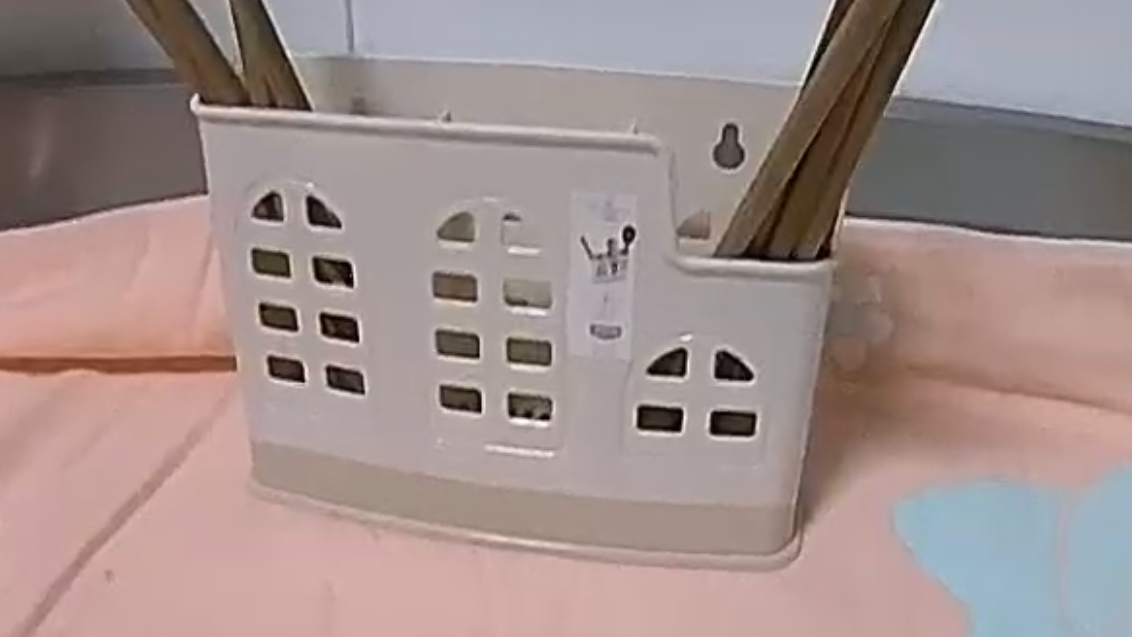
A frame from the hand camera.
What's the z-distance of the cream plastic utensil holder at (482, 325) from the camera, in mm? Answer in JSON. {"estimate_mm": 351}
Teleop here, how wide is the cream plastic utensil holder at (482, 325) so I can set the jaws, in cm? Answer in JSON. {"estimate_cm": 18.6}
